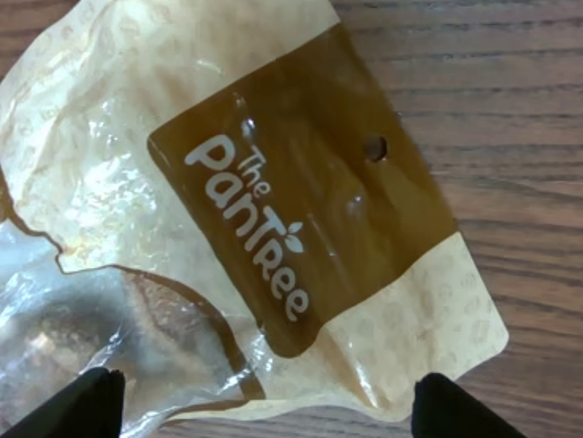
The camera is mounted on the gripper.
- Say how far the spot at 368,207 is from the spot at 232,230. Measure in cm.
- about 4.0 centimeters
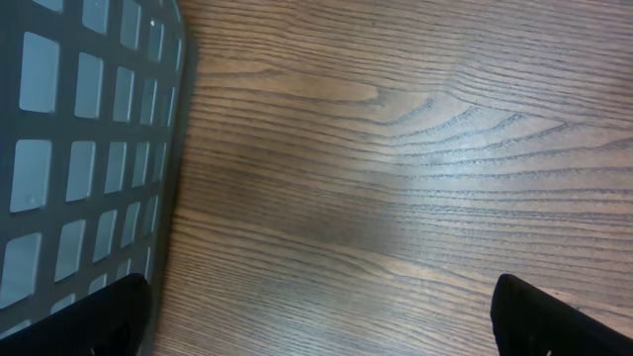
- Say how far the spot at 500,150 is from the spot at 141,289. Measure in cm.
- about 23.5 centimeters
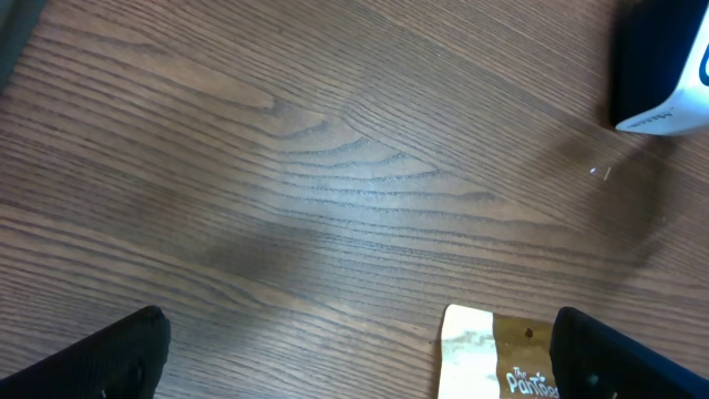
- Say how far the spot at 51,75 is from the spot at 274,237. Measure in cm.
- about 16.8 centimeters
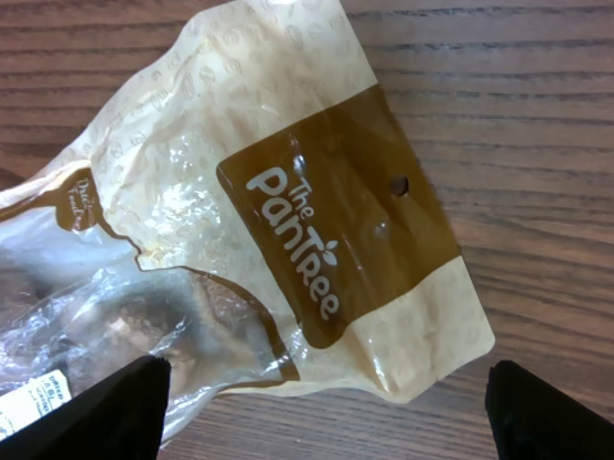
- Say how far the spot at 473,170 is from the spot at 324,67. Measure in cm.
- about 6.3 centimeters
